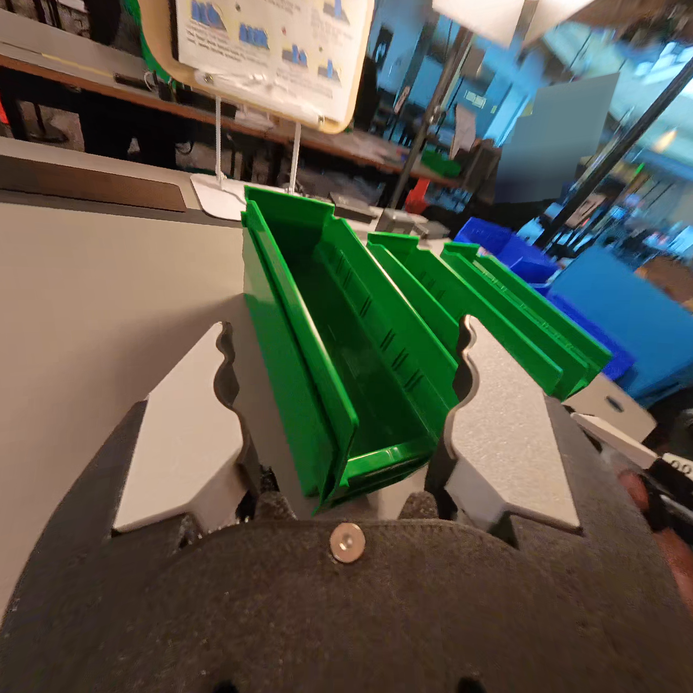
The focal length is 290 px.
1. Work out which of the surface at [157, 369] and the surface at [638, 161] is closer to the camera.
the surface at [157, 369]
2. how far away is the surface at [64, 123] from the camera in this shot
228.5cm
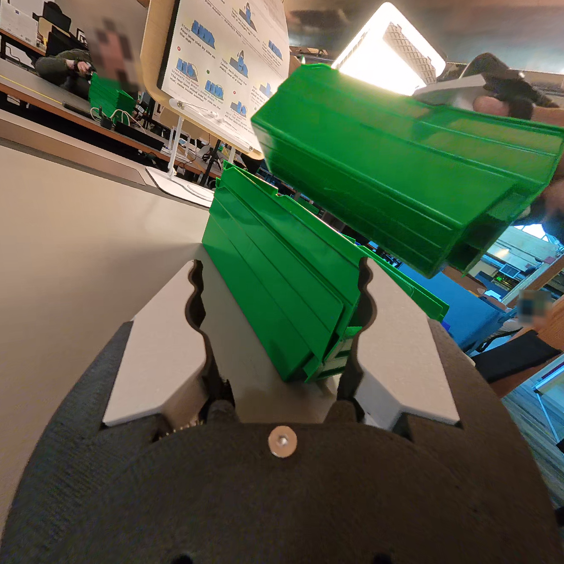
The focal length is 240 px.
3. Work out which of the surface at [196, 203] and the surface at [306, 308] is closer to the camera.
the surface at [306, 308]
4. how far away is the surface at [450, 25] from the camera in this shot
194.2cm
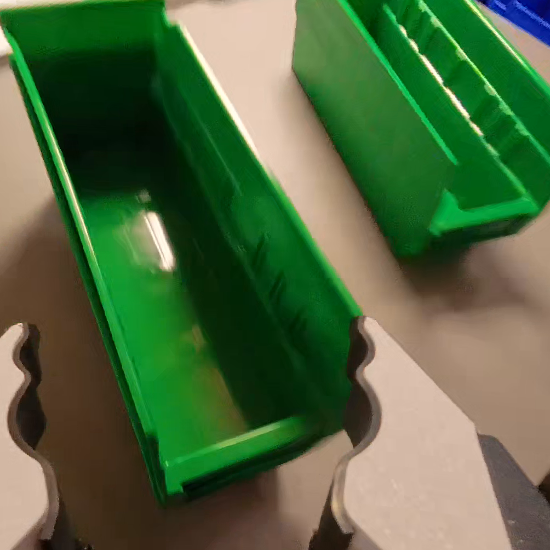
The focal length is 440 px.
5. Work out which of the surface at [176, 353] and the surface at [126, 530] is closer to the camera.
the surface at [126, 530]
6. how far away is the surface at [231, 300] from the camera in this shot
29.4cm
